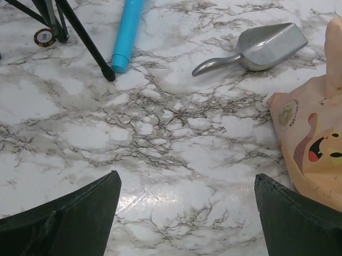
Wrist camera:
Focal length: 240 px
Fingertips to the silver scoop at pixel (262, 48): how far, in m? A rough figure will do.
~0.39 m

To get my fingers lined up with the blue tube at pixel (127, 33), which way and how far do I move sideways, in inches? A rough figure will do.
5 in left

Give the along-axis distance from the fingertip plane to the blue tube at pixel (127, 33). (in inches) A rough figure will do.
~14 in

